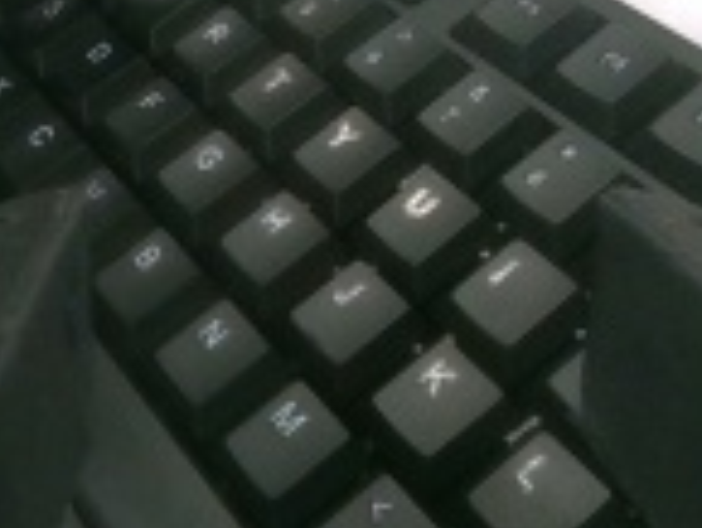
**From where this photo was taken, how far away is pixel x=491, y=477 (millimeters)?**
141 mm.

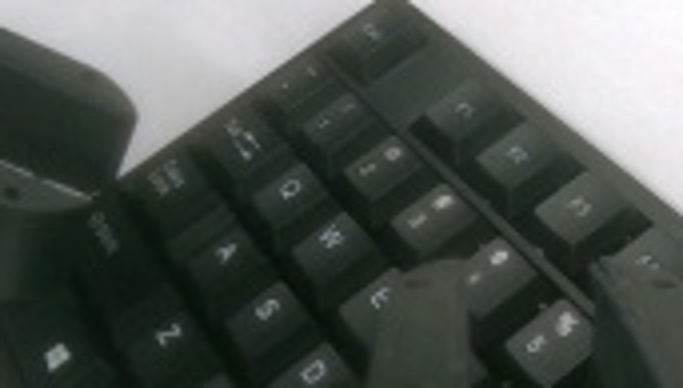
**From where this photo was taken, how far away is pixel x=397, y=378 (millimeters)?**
77 mm.

